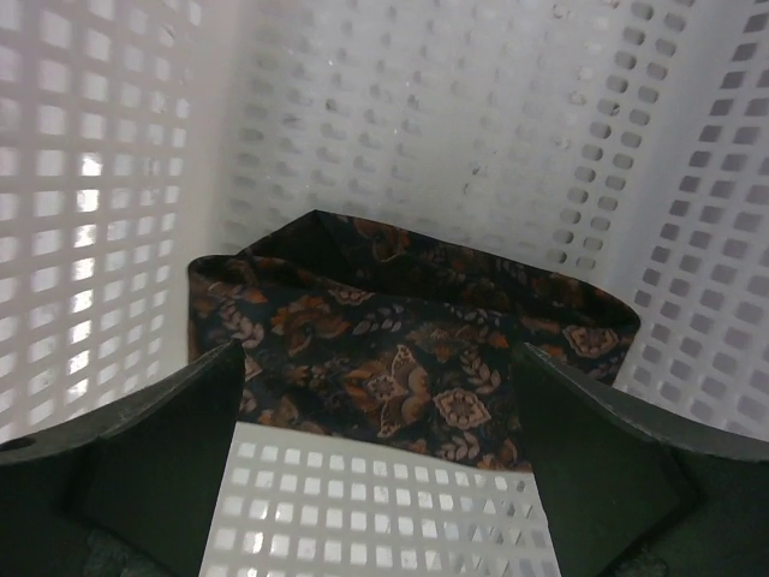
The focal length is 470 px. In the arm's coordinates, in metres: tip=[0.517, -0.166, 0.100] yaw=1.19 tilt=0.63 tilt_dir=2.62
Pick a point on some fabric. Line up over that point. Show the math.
Fabric: at (377, 329)
Where the gripper would land: (370, 333)
Gap right in the image ≈ 0.003 m
Gap up in the image ≈ 0.001 m
Image right, in the arm's axes = (cos(yaw), sin(yaw)) = (cos(1.19), sin(1.19)) = (0.372, 0.928)
Image up, in the arm's axes = (-sin(yaw), cos(yaw)) = (-0.928, 0.372)
Move = gap right · image right + gap up · image up = 0.003 · (0.372, 0.928) + 0.001 · (-0.928, 0.372) = (0.000, 0.003) m
Goal = tip + move = (0.517, -0.166) + (0.000, 0.003) = (0.517, -0.163) m
Distance to move = √(0.000² + 0.003²) = 0.003 m
Already lined up (within 0.02 m)? 0.003 < 0.02, so yes
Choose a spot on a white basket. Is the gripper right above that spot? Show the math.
White basket: at (583, 138)
Where the gripper would land: (370, 333)
Gap right in the image ≈ 0.098 m
Gap up in the image ≈ 0.070 m
Image right, in the arm's axes = (cos(yaw), sin(yaw)) = (cos(1.19), sin(1.19)) = (0.372, 0.928)
Image up, in the arm's axes = (-sin(yaw), cos(yaw)) = (-0.928, 0.372)
Move = gap right · image right + gap up · image up = 0.098 · (0.372, 0.928) + 0.070 · (-0.928, 0.372) = (-0.029, 0.117) m
Goal = tip + move = (0.517, -0.166) + (-0.029, 0.117) = (0.488, -0.049) m
Distance to move = √((-0.029)² + 0.117²) = 0.121 m
Lined up (within 0.02 m)? 0.121 ≥ 0.02, so no
